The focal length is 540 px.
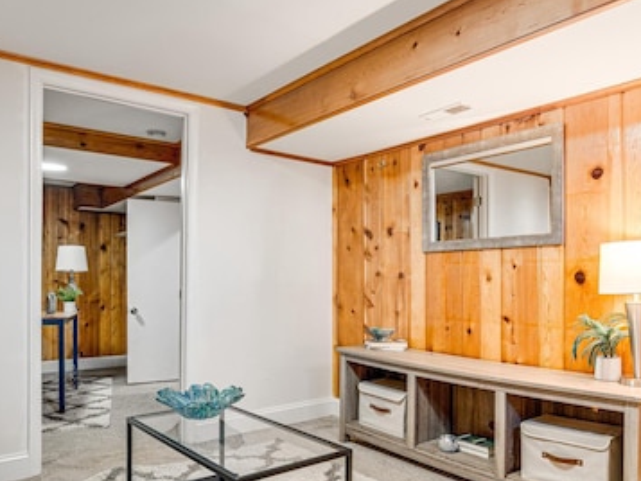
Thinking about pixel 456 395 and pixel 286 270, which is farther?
pixel 286 270

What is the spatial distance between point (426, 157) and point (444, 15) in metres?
1.27

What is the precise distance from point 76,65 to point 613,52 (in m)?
2.71

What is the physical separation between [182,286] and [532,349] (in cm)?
222

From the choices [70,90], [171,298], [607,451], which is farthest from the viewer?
[171,298]

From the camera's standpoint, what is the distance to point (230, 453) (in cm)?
198

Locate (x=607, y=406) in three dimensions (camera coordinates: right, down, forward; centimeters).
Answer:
(117, 68, 213)

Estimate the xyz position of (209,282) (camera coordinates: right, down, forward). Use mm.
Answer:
(-747, 293, 3645)

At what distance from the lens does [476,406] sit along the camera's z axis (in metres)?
3.10

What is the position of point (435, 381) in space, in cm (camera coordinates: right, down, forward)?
(68, 84, 313)

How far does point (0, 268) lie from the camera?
2.88 metres

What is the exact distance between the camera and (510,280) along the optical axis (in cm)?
305

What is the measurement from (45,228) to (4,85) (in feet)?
12.6

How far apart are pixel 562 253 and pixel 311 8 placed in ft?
5.70

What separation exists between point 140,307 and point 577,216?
4510 mm

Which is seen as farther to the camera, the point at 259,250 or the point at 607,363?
the point at 259,250

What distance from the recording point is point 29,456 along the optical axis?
286 cm

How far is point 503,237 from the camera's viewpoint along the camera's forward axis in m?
3.07

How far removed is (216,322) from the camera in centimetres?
367

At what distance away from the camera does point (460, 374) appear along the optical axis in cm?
269

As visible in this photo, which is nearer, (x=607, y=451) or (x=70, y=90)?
(x=607, y=451)

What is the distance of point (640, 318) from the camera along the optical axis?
224 centimetres

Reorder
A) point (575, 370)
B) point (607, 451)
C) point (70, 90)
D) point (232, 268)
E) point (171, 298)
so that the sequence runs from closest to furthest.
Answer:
point (607, 451) < point (575, 370) < point (70, 90) < point (232, 268) < point (171, 298)
